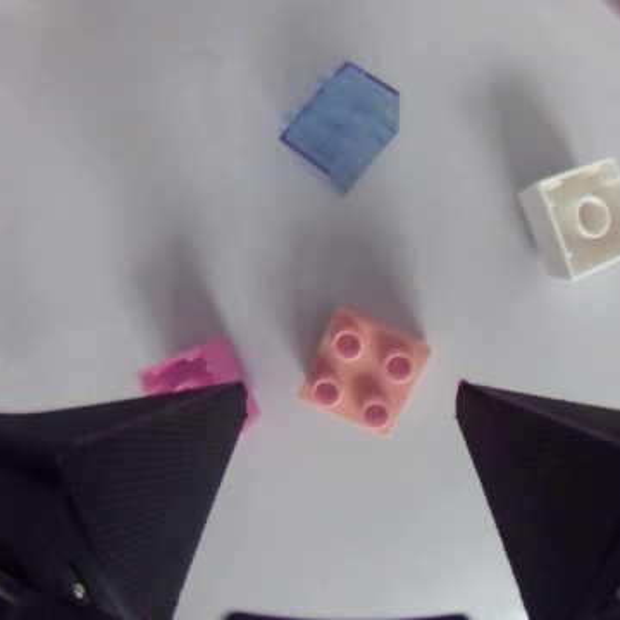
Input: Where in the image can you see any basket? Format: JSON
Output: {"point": null}
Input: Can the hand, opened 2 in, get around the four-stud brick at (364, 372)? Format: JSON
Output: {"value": true}
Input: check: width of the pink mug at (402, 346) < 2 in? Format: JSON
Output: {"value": null}
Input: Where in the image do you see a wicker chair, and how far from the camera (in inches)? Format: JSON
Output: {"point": null, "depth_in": null}
